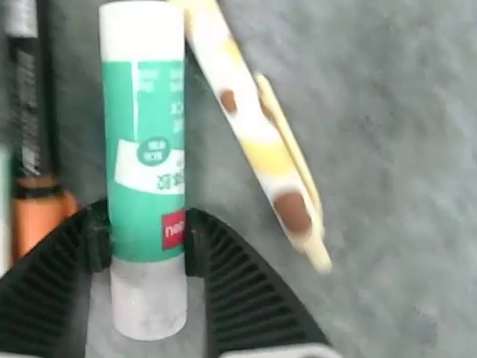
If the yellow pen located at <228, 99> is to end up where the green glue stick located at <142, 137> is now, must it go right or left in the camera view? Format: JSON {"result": "left"}
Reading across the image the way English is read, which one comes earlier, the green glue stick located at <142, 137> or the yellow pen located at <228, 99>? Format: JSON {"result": "the green glue stick"}
